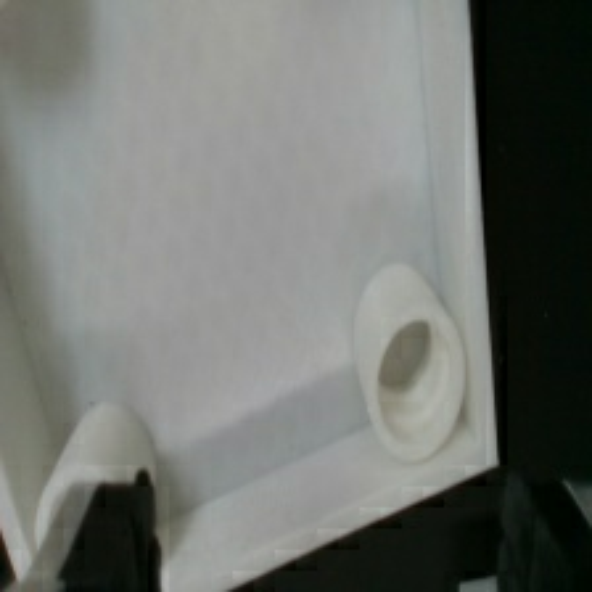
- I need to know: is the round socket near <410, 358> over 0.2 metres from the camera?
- No
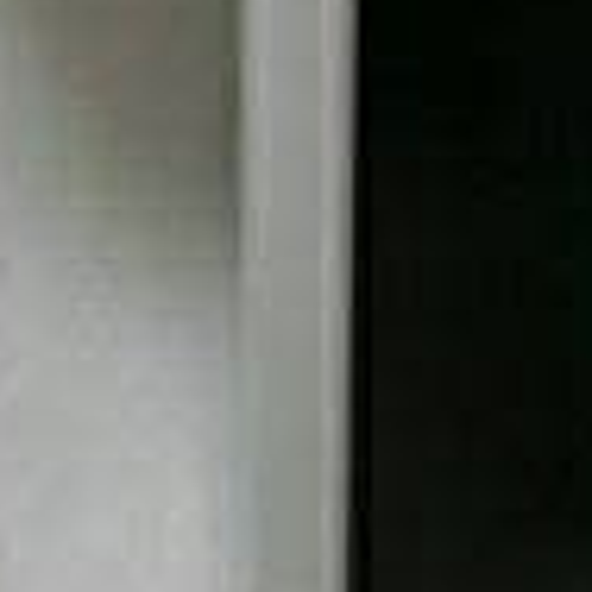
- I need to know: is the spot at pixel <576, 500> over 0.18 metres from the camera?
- No
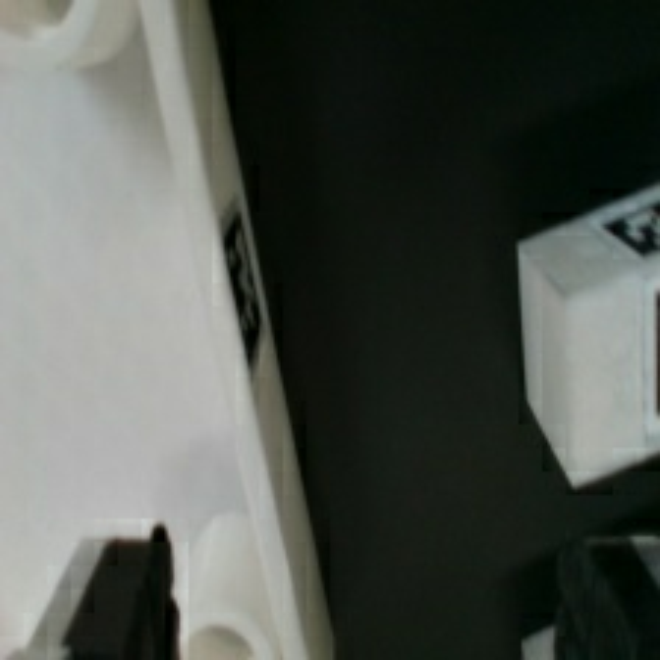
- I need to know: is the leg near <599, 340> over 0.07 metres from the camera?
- Yes
